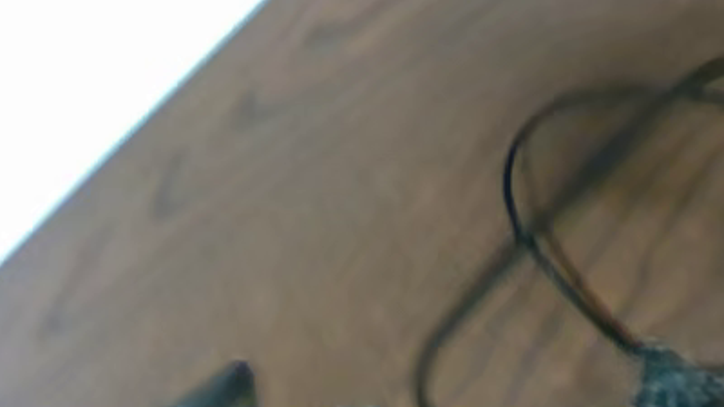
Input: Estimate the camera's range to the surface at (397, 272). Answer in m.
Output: 0.315 metres.
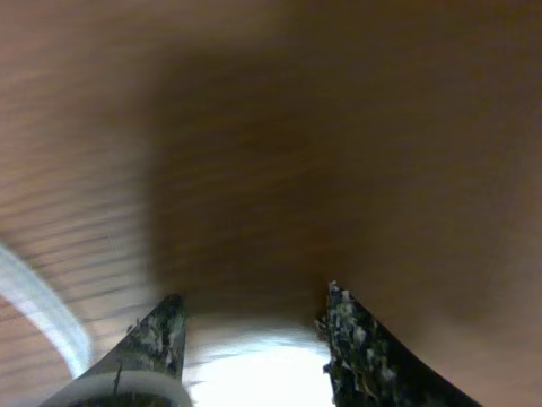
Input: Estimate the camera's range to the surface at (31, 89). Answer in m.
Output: 0.090 metres.
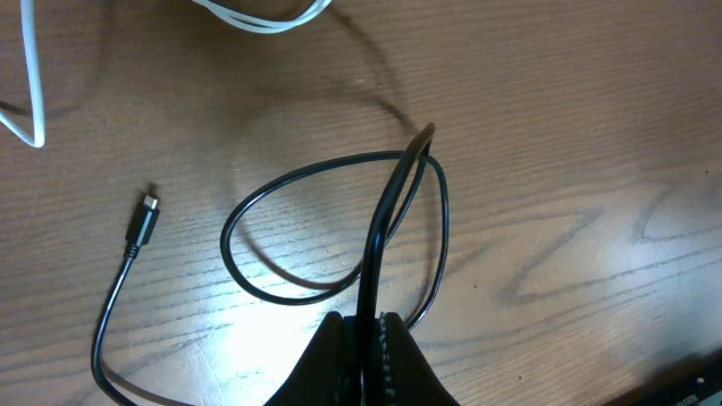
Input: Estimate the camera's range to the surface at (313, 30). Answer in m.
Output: 0.207 metres.
